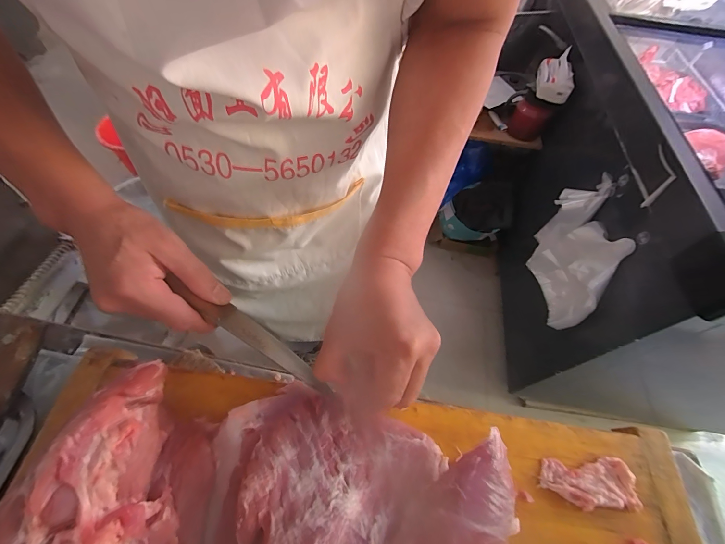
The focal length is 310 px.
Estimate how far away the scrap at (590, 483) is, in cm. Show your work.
Opposite edges: (539, 483), (636, 481)
Actual span ≈ 8.6 cm
Span in pixels = √((636 - 539)² + (483 - 481)²) = 97 px
Depth = focal length · actual span / span in pixels = 310 · 8.6 / 97 = 27.5 cm
